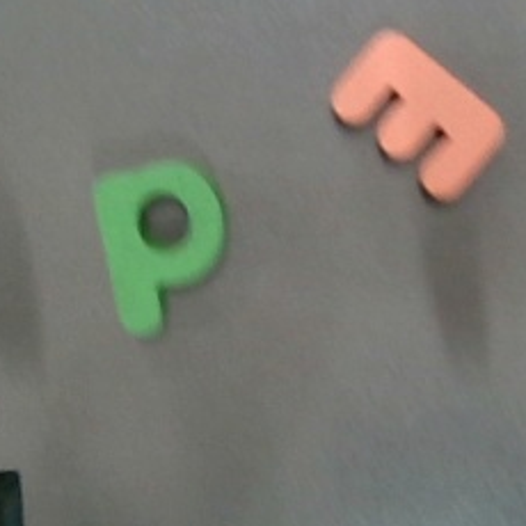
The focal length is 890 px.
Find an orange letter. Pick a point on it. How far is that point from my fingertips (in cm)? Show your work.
Where the fingertips would meet: pixel (285, 521), depth ≈ 16.4 cm
Orange letter: pixel (433, 106), depth ≈ 17.5 cm
Forward = object depth − fingertip depth = 17.5 − 16.4 = 1.1 cm
Right of the fingertips ≈ 2.8 cm
Down from the fingertips ≈ -7.8 cm
Total distance = √(forward² + right² + down²) = √(1.1² + 2.8² + (-7.8)²) = 8.4 cm
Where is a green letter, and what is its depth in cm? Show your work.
Location: (142, 266)
Opposite edges: (108, 259), (225, 234)
Size in pixels = √((225 − 108)² + (259 − 234)²) = 120 px
Actual size ≈ 2.4 cm
Depth = focal length × actual size / size in pixels = 890 × 2.4 / 120 = 17.8 cm
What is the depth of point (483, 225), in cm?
18.4
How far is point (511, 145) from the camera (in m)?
0.183
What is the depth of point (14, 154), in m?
0.179
